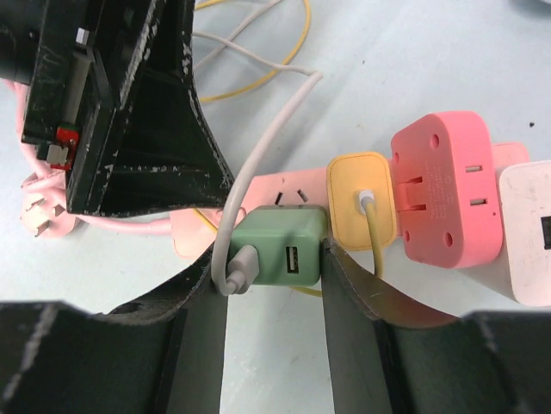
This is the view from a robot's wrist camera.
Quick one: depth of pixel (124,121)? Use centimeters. 11.2 cm
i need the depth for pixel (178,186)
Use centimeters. 15.6 cm
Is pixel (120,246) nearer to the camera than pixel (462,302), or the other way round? pixel (462,302)
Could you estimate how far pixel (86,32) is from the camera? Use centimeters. 12.5 cm
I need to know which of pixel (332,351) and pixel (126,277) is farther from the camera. pixel (126,277)
